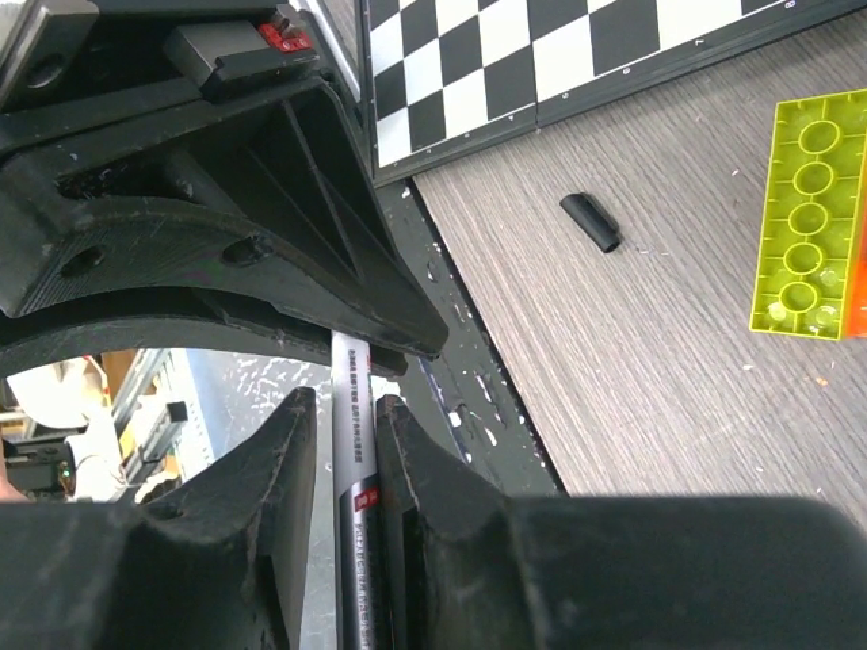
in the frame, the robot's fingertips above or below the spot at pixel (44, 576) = above
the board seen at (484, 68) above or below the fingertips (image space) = above
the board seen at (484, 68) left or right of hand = right
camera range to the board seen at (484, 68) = 371 millimeters
